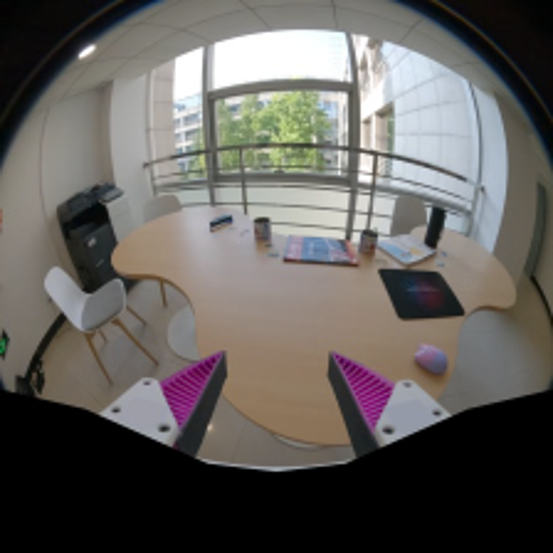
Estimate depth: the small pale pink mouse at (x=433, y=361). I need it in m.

It's 0.365 m away.

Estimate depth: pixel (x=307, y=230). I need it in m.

It's 2.284 m away.

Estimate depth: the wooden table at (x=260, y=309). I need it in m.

It's 0.578 m away.

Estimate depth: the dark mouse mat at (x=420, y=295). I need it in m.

It's 0.590 m away.

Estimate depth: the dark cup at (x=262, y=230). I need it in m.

It's 0.884 m away.

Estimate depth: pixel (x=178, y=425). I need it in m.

It's 0.067 m away.

